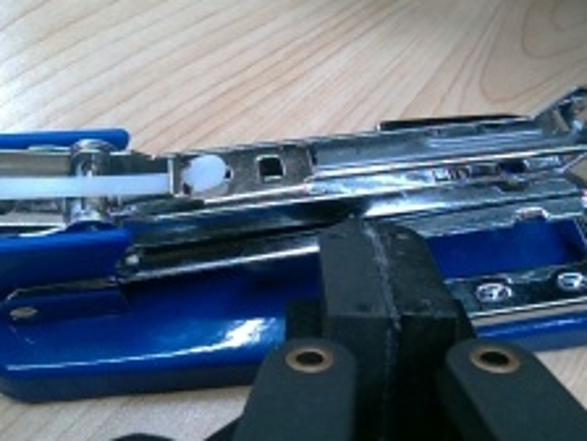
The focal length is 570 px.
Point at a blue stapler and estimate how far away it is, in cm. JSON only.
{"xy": [137, 255], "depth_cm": 10.1}
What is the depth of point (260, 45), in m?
0.174
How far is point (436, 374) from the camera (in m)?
0.074
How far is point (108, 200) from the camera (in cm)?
9.7
